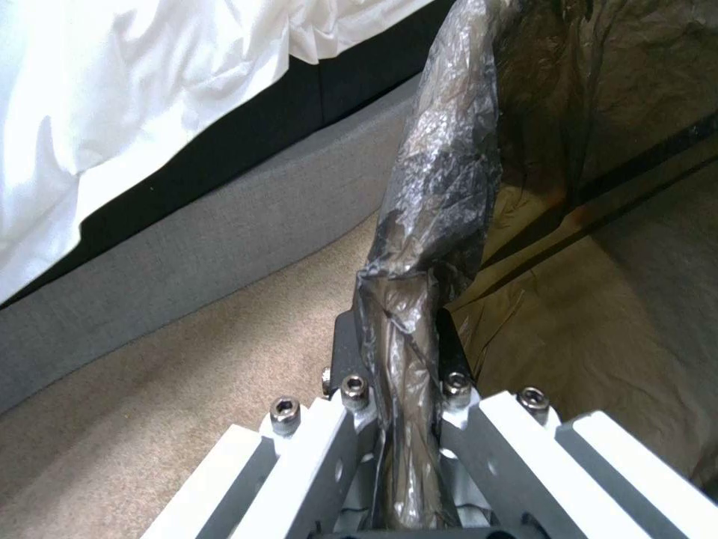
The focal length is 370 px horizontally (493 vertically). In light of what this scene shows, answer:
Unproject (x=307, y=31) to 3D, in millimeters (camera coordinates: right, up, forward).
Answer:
(-66, 237, 471)

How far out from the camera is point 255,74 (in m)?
0.44

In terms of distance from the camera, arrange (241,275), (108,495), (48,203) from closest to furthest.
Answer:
(48,203)
(108,495)
(241,275)

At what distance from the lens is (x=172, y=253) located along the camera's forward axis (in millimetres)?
544

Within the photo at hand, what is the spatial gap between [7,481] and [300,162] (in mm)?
517

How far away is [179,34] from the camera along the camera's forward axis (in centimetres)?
37.6

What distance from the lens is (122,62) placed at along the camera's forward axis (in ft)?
1.14

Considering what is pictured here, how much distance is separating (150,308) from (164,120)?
27.1 cm

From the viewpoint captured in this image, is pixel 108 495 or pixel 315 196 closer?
pixel 108 495

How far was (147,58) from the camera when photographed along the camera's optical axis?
0.36m

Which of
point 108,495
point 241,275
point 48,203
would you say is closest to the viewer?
point 48,203

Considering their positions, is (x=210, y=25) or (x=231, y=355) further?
(x=231, y=355)

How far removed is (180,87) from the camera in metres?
0.40

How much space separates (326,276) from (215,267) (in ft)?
0.62

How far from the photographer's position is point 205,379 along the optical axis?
0.54 meters

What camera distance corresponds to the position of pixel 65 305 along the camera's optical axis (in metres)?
0.49

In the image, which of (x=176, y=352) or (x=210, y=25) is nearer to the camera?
(x=210, y=25)

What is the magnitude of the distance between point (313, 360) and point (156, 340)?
26.1 cm

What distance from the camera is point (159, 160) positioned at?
39.1 cm

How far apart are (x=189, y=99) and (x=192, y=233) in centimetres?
18.3

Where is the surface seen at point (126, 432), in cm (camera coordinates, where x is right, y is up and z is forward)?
(-32.3, -16.7, 50.0)

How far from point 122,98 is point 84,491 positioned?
1.225 ft

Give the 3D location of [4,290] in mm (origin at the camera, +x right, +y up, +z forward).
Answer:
(-355, -13, 358)
